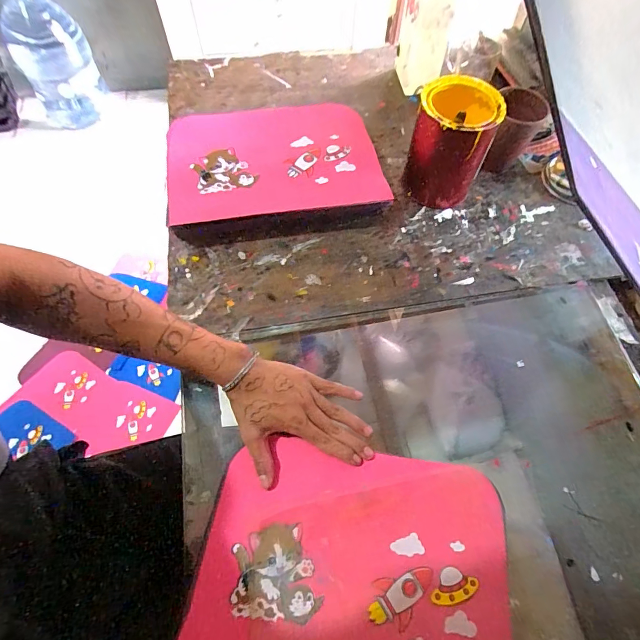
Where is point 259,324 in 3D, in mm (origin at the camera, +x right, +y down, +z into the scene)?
(-79, 8, 515)

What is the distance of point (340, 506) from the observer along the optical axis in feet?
1.301

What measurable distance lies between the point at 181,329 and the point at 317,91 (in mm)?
562

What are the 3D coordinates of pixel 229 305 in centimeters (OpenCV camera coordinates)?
(-11.9, -1.8, 52.6)

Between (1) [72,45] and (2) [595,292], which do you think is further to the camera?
(1) [72,45]

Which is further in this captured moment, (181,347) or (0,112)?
(0,112)

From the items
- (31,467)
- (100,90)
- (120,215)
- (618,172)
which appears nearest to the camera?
(618,172)

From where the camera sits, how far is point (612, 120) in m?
0.255

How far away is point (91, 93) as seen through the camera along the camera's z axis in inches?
51.45

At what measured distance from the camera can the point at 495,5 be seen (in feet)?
2.312

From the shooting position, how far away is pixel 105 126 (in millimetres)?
1389

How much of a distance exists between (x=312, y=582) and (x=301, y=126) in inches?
23.47

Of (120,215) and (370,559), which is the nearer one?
(370,559)

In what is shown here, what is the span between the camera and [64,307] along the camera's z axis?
1.197 ft

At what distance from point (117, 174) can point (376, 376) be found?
1228 mm

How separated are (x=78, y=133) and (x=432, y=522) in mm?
1569

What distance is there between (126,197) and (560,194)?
1.510 meters

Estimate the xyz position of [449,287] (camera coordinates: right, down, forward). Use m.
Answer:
(0.182, -0.044, 0.540)

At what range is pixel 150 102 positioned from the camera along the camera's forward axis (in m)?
1.389

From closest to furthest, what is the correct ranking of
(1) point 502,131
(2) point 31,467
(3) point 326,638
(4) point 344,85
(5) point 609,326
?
(3) point 326,638 → (2) point 31,467 → (5) point 609,326 → (1) point 502,131 → (4) point 344,85

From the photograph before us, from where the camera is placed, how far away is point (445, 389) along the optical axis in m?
1.044

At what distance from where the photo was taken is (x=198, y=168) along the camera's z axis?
1.861ft

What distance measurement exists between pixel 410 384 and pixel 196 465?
0.727m
